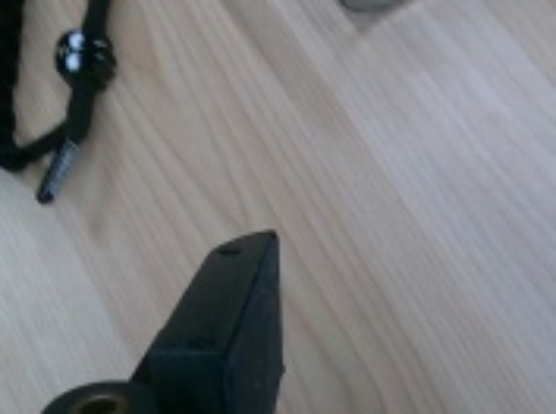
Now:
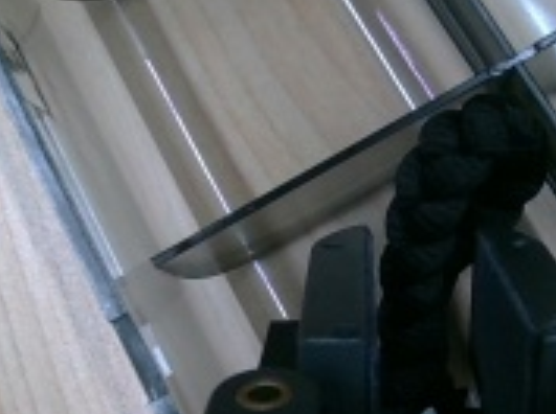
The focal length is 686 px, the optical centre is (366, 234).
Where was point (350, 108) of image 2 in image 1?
out of view
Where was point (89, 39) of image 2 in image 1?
out of view
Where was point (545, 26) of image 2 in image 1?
out of view
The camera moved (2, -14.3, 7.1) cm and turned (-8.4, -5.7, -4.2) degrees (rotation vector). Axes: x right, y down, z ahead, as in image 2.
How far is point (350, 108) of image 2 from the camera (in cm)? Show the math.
Same point in image 1: out of view, so can't triangulate
Estimated depth ≈ 12.8 cm
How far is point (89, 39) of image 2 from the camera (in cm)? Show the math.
Same point in image 1: out of view, so can't triangulate
Estimated depth ≈ 13.3 cm
